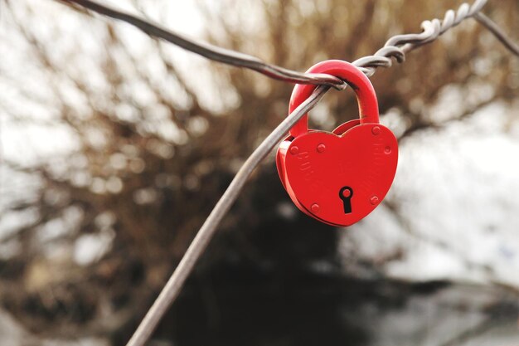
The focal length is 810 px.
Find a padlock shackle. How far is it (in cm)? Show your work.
Position in the image: (349, 79)
Opposite edges: (290, 99), (372, 86)
Size in pixels = sqrt((372 - 290)^2 + (99 - 86)^2) = 83 px
Real size ≈ 3.7 cm
Depth = focal length * real size / size in pixels = 810 * 3.7 / 83 = 36.1 cm
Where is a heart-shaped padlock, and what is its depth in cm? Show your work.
Position in the image: (339, 156)
Opposite edges: (331, 224), (349, 63)
Size in pixels = sqrt((349 - 331)^2 + (224 - 63)^2) = 162 px
Real size ≈ 7.6 cm
Depth = focal length * real size / size in pixels = 810 * 7.6 / 162 = 38.0 cm
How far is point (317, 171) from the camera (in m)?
0.379
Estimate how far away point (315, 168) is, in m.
0.378
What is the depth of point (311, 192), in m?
0.377
